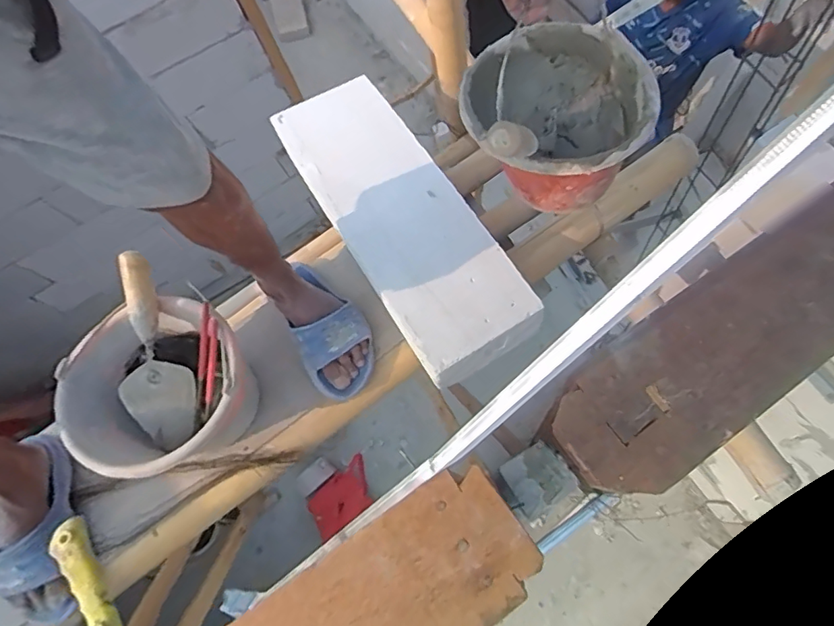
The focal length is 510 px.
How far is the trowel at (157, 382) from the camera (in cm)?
72.4
